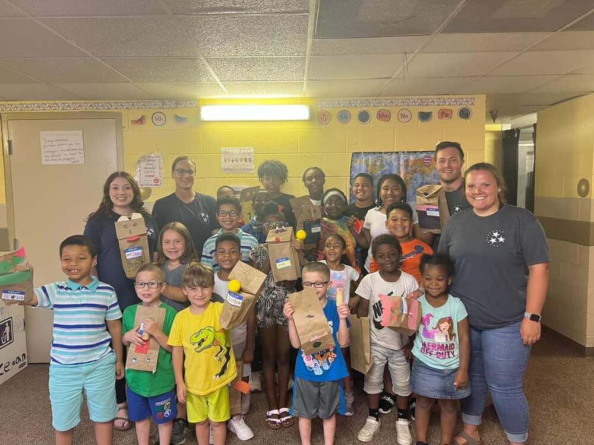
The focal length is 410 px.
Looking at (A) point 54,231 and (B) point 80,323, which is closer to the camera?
(B) point 80,323

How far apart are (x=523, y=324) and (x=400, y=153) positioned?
1722mm

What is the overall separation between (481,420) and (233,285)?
1768mm

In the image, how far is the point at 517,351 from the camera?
2025mm

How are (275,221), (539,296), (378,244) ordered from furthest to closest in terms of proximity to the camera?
(275,221)
(378,244)
(539,296)

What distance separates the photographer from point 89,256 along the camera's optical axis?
2.14 metres

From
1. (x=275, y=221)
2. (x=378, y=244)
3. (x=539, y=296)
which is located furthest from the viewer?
(x=275, y=221)

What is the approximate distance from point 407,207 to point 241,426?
1.68 m

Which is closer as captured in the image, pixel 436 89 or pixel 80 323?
pixel 80 323

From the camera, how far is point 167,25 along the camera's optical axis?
6.30ft

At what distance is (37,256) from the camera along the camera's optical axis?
11.2 feet

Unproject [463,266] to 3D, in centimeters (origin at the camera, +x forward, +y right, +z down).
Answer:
(209, 85, 22)

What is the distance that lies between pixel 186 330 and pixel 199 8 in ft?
4.95

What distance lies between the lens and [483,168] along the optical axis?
2.08 meters

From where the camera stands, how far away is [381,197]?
3.04 m

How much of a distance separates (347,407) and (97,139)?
110 inches

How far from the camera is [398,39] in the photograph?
2154 mm

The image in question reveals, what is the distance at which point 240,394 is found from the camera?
7.99 ft

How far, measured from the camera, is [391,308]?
206cm

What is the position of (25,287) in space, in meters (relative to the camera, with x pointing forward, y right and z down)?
(2.01, -1.33, 0.32)

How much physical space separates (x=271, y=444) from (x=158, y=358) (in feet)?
2.70

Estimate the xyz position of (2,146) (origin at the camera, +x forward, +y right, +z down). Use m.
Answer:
(3.39, -2.44, -0.63)

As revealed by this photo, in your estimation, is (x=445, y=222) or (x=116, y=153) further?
(x=116, y=153)
